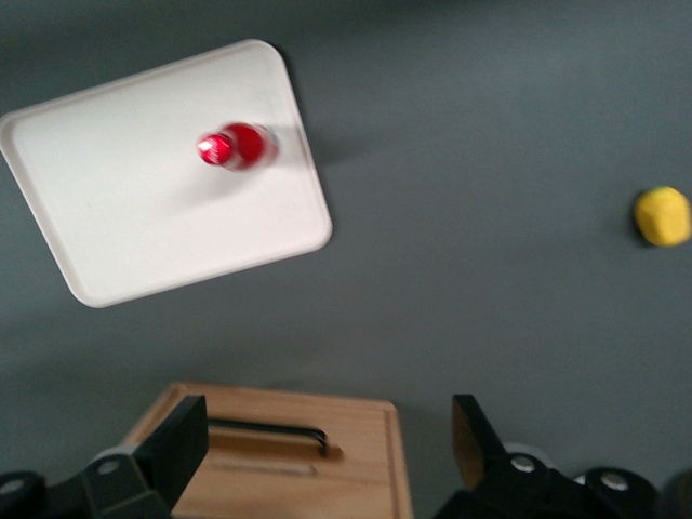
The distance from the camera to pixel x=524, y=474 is 3.6 inches.
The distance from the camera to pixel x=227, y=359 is 24.4 inches.
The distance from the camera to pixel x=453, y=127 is 20.8 inches.
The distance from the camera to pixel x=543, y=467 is 3.7 inches.
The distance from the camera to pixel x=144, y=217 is 22.0 inches.
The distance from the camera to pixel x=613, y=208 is 22.0 inches.
